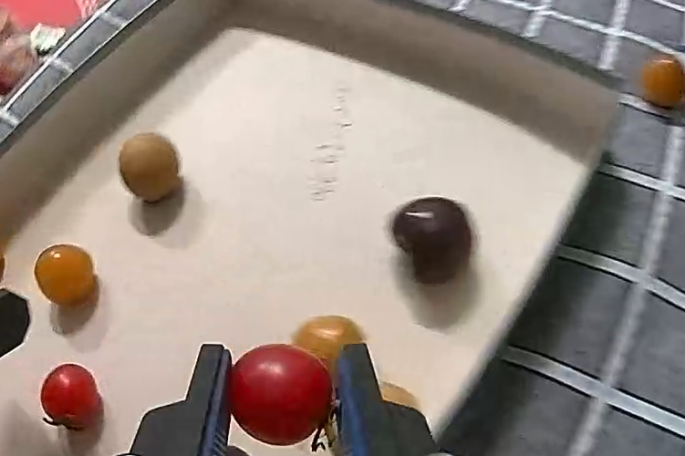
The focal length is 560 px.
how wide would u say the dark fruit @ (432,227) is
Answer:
Approx. 22 millimetres
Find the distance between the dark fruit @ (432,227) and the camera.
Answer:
Approx. 169 millimetres
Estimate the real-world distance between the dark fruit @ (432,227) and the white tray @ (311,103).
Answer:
Approx. 92 millimetres
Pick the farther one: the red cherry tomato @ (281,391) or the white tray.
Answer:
The white tray
